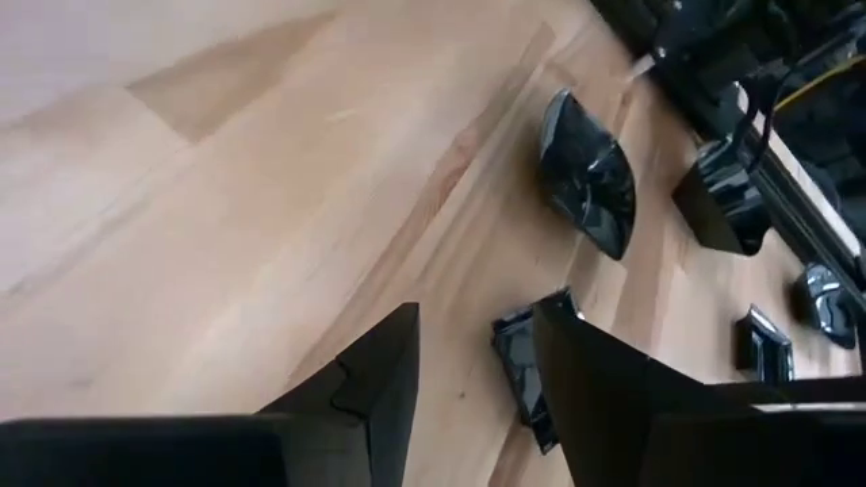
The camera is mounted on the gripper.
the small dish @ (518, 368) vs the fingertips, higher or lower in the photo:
lower
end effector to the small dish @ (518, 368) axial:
8 centimeters
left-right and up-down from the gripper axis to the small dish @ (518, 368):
3 centimeters right / 7 centimeters down
